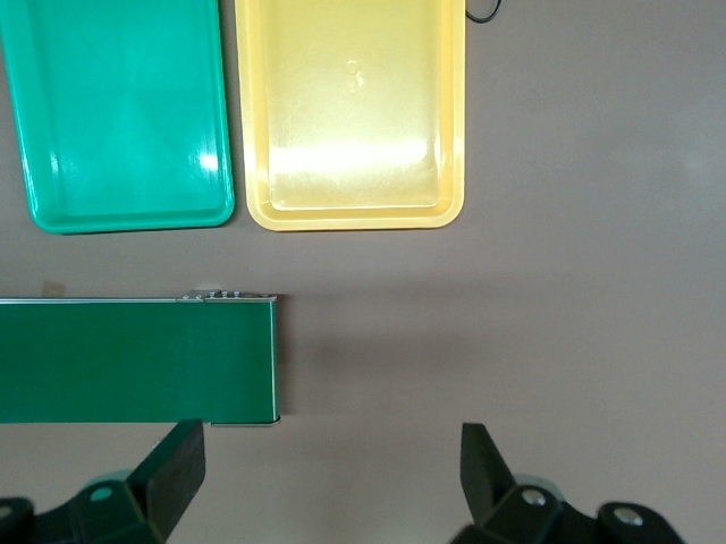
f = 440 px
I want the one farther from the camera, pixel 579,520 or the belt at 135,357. The belt at 135,357 is the farther one.
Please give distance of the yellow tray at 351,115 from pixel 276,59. I get 0.112 meters.
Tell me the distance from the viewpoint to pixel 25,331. Looks like 0.509 meters.
